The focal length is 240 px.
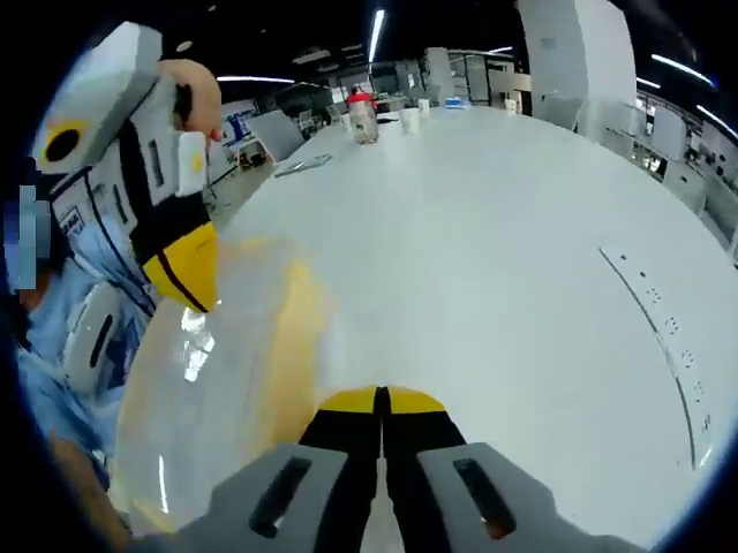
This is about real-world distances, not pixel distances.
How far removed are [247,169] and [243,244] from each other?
6.02m

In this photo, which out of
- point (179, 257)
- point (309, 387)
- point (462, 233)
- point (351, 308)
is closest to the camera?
point (179, 257)

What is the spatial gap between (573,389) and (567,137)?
3.008 feet

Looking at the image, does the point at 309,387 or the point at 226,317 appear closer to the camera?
the point at 309,387

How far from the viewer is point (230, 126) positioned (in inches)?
172.78

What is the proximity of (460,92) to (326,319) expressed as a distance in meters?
6.29

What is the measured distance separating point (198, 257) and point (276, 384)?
0.11m

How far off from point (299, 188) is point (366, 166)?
148 millimetres

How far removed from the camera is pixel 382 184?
1.259ft

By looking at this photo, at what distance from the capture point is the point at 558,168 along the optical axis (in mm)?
360

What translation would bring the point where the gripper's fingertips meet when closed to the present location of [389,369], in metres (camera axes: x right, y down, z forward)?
(-0.007, 0.005, 0.031)

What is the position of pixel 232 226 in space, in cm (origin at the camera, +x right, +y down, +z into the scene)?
(-29.5, -10.6, 40.7)

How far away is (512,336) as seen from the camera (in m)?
0.16

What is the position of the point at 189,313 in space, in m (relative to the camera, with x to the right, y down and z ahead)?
(-0.247, 0.044, 0.239)

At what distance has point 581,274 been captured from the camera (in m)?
0.18

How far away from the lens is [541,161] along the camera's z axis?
39.0 cm

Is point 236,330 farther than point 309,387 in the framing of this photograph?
Yes

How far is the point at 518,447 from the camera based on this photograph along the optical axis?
0.332ft

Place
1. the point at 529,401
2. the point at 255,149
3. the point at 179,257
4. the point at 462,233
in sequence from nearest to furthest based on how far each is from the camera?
the point at 179,257, the point at 529,401, the point at 462,233, the point at 255,149

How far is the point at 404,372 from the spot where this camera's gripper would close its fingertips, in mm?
27

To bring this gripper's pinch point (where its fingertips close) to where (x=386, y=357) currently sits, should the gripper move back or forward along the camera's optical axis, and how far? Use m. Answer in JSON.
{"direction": "forward", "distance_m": 0.037}

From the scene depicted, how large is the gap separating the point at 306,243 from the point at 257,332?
0.13 meters

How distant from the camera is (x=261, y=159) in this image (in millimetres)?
4425

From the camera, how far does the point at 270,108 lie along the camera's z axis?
4.97 m

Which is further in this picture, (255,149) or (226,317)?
(255,149)

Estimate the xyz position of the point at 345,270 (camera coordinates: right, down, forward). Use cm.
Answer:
(-3.7, -1.0, 24.0)

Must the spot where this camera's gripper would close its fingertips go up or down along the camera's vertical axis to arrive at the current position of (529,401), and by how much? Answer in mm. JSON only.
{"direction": "down", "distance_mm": 22}
